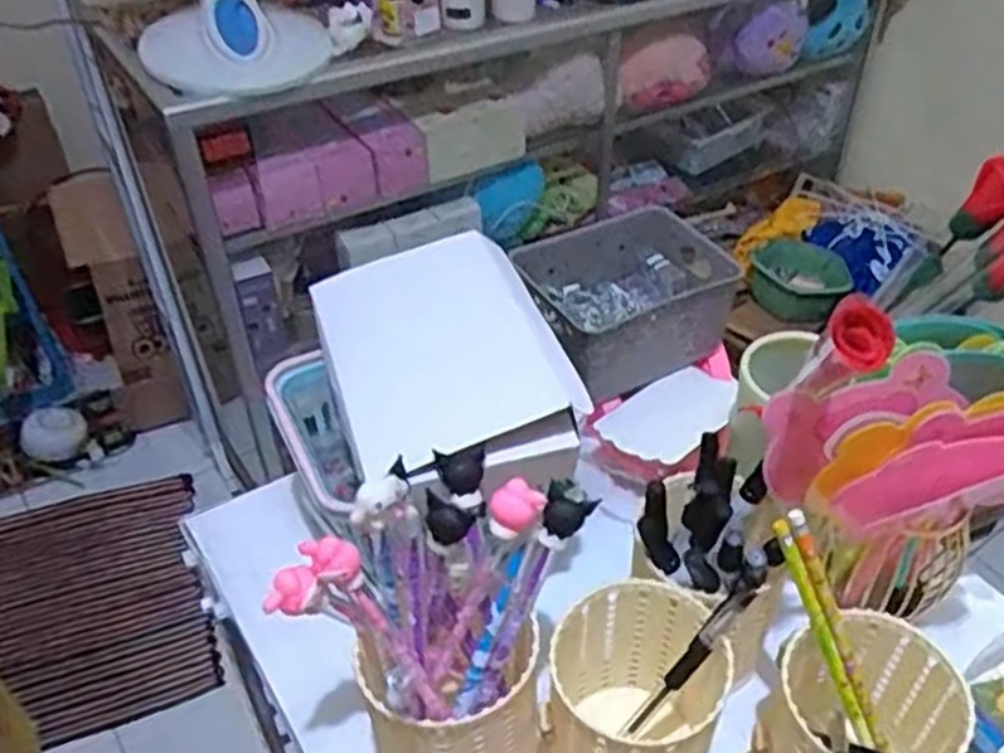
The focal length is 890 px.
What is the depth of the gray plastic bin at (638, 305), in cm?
65.5
